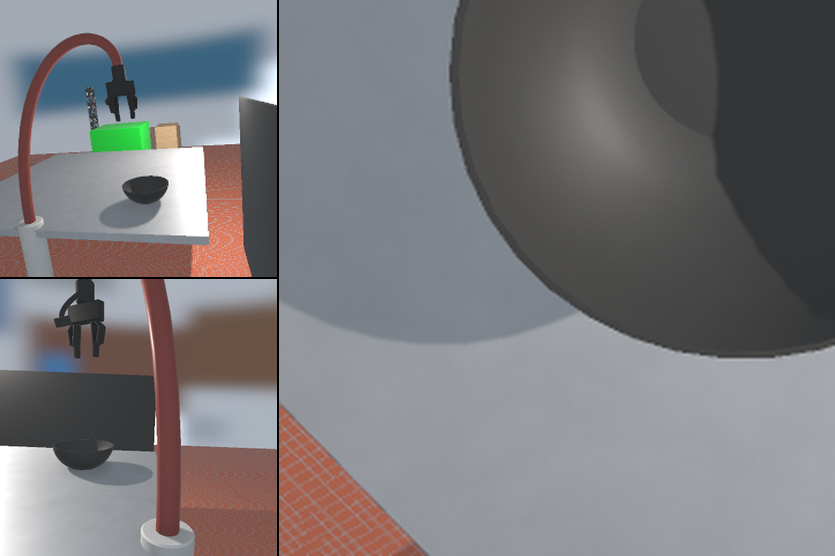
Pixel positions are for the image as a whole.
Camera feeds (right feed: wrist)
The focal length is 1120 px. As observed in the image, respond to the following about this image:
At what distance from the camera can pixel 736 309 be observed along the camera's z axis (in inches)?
16.32

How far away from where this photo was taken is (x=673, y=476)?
0.515 metres

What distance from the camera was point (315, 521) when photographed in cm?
162.6

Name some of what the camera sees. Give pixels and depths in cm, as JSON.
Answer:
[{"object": "bowl", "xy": [758, 68], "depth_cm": 42.0}]

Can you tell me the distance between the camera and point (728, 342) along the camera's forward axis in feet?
1.322

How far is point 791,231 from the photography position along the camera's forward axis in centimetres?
42.8

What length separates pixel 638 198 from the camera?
1.411ft

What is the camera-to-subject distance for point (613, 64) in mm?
421

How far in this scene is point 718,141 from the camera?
434 mm
